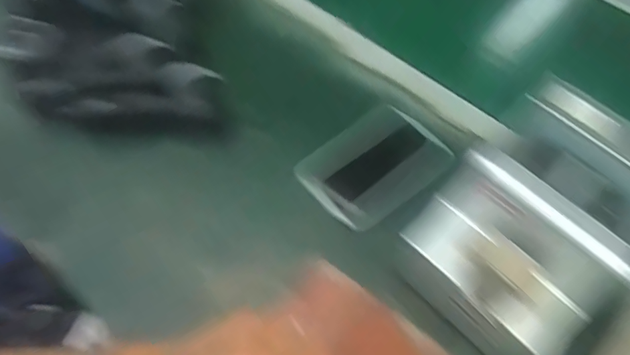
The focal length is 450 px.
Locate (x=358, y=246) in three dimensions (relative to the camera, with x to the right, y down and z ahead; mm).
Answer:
(44, 71, 458)

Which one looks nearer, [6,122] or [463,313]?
[463,313]

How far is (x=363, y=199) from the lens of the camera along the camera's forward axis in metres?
0.463

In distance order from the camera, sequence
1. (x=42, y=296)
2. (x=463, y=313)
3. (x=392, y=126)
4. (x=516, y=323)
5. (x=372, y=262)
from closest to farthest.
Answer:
(x=516, y=323)
(x=463, y=313)
(x=372, y=262)
(x=392, y=126)
(x=42, y=296)

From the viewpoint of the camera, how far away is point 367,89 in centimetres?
53.3

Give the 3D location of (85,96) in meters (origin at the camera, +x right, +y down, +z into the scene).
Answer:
(-0.241, -0.085, 0.468)

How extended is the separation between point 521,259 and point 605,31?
0.806 m

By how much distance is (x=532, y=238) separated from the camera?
35.6 centimetres

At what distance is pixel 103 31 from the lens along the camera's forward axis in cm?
51.5

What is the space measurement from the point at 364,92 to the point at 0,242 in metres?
0.845

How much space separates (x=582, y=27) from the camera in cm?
94.4

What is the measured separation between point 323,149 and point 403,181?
0.093 m

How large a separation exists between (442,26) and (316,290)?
681mm

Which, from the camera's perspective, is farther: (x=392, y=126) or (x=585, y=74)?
(x=585, y=74)

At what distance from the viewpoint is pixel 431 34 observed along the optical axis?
34.49 inches

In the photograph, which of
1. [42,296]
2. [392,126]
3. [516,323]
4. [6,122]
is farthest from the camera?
[42,296]

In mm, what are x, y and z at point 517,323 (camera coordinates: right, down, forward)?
(157, 113, 346)

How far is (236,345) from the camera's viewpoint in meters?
0.293

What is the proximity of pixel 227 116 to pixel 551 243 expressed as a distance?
34.5 cm

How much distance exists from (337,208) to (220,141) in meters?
0.162

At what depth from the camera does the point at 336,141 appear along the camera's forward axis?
1.614ft

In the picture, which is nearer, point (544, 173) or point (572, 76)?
point (544, 173)

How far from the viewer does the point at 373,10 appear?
761 millimetres
